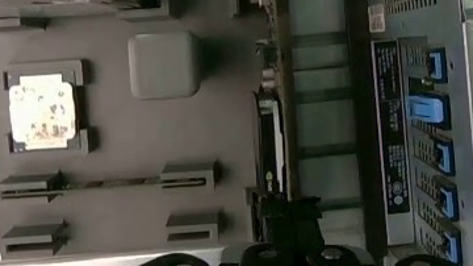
* **depth at the processor chip located at column 44, row 115 (cm):** 34.7
* **true width of the processor chip located at column 44, row 115 (cm):** 4.4
